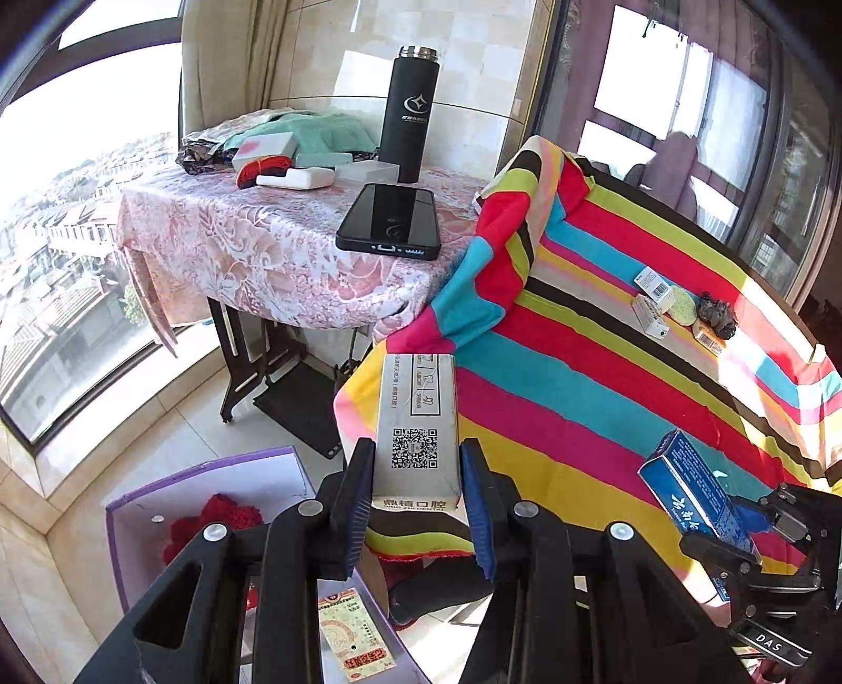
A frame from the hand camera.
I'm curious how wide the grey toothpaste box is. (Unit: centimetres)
About 3.0 centimeters across.

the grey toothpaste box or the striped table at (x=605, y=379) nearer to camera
The grey toothpaste box is nearer the lens.

